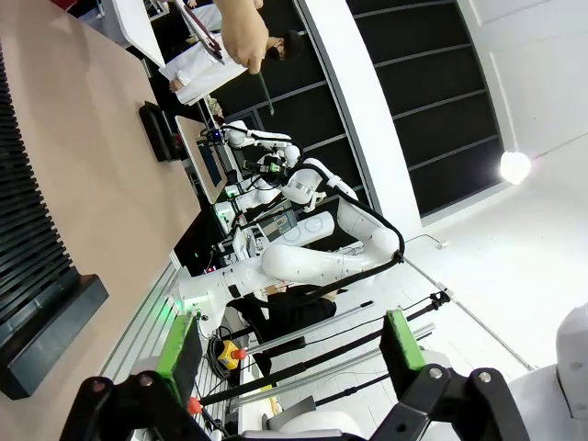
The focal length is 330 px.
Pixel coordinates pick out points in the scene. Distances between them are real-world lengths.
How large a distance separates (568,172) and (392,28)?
377.5 centimetres

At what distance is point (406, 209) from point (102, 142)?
535.2 centimetres

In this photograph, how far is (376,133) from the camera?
5003 millimetres

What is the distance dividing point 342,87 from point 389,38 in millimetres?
1319

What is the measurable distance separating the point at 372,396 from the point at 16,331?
326.6 cm

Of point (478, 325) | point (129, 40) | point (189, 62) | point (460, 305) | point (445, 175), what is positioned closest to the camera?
point (129, 40)

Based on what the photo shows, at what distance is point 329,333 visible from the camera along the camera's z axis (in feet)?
13.196

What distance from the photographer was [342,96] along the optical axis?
189.43 inches

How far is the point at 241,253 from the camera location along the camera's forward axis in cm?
215.0

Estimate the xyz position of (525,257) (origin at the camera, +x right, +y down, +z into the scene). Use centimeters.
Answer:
(299.6, 41.4, 356.2)

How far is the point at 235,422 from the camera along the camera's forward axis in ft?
3.061

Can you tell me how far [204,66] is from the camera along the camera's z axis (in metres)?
2.112

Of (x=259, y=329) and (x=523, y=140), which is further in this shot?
(x=523, y=140)

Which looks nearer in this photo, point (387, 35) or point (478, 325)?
point (478, 325)

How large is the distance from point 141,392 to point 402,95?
228.27 inches

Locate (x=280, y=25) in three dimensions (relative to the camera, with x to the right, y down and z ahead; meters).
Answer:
(-0.202, -3.078, 4.485)

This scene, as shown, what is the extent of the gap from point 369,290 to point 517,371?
2.533 m

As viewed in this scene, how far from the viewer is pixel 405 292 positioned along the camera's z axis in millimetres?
4184

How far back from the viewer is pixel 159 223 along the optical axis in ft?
2.319

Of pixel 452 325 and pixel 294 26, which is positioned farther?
pixel 294 26

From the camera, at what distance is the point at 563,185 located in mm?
4259

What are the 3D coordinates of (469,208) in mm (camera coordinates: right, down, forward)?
(3234, -322, 5539)

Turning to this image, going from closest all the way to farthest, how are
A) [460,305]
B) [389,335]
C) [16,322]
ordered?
[389,335]
[16,322]
[460,305]
